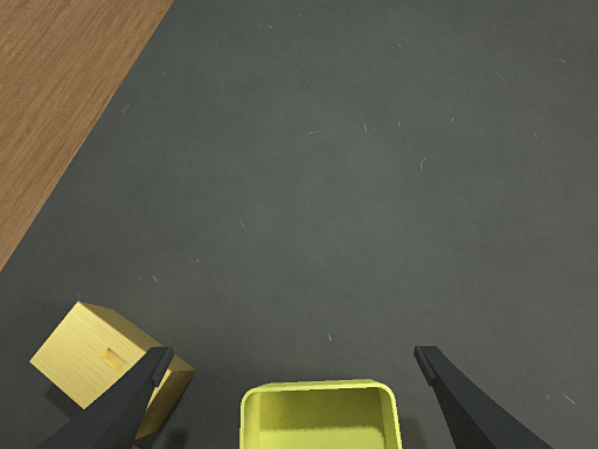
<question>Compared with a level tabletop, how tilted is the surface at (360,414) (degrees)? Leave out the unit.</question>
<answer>0</answer>
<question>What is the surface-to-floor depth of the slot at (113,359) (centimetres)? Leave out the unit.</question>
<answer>0.3</answer>
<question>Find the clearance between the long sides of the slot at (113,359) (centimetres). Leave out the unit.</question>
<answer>0.6</answer>
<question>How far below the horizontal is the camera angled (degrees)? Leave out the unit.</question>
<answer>66</answer>
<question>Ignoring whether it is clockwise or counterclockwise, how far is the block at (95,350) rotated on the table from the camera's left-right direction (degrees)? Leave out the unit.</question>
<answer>31</answer>
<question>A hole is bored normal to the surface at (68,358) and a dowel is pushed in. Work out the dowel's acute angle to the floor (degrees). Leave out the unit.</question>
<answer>90</answer>
